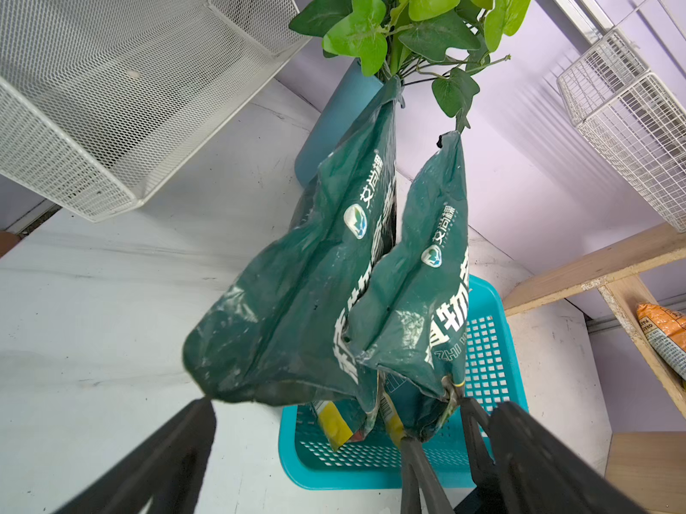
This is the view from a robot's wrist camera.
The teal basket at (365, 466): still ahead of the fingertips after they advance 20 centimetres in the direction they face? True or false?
false
